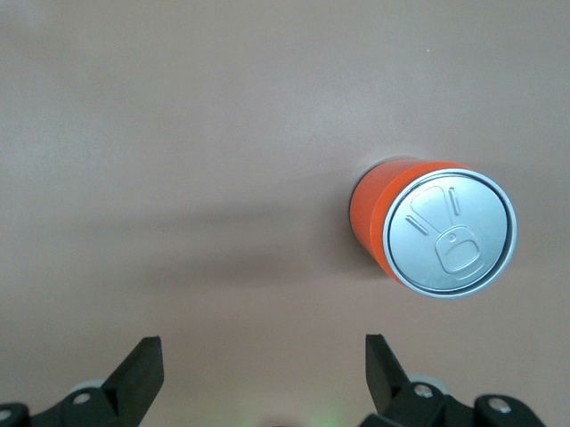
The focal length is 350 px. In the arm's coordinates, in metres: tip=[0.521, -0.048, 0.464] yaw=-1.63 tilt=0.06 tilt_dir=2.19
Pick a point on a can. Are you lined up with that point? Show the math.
Can: at (436, 221)
Where the gripper would land: (291, 207)
Error right in the image ≈ 0.184 m
Error up in the image ≈ 0.009 m (measured in the arm's xy plane; from this camera angle, the point appears below the landing spot)
Image right, in the arm's axes = (cos(yaw), sin(yaw)) = (cos(-1.63), sin(-1.63)) = (-0.059, -0.998)
Image up, in the arm's axes = (-sin(yaw), cos(yaw)) = (0.998, -0.059)
Move = error right × image right + error up × image up = 0.184 × (-0.059, -0.998) + 0.009 × (0.998, -0.059) = (-0.002, -0.184) m
Goal = tip + move = (0.521, -0.048) + (-0.002, -0.184) = (0.519, -0.232) m
Distance to move = √((-0.002)² + (-0.184)²) = 0.184 m
Lined up (within 0.02 m)? 0.184 ≥ 0.02, so no
